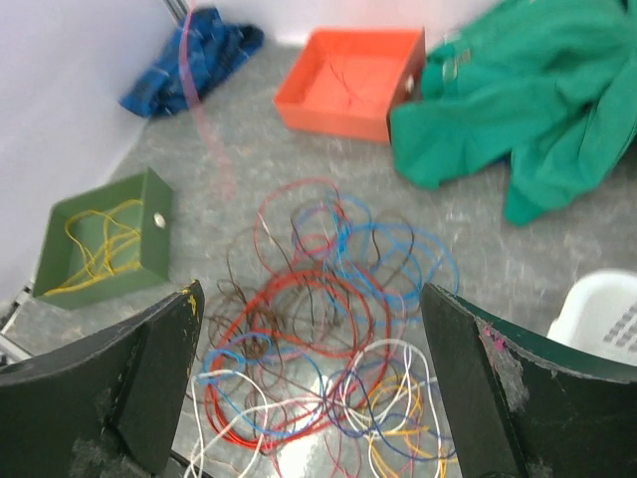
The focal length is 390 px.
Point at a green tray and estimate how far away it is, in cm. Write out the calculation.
Pixel: (61, 258)
Edge pixels: (40, 260), (170, 221)
Size in pixels = sqrt((170 - 40)^2 + (260 - 221)^2) = 136 px
Physical size: about 21.8 cm
Depth = focal length * physical size / size in pixels = 390 * 21.8 / 136 = 62.5 cm
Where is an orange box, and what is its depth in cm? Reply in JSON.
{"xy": [350, 75], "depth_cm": 68.2}
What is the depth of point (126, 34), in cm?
77.8
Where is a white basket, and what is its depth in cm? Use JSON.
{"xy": [595, 324], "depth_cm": 36.1}
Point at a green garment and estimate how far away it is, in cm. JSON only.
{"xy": [533, 84], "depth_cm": 42.9}
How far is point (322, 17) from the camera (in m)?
0.725
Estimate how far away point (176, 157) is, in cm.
71.8
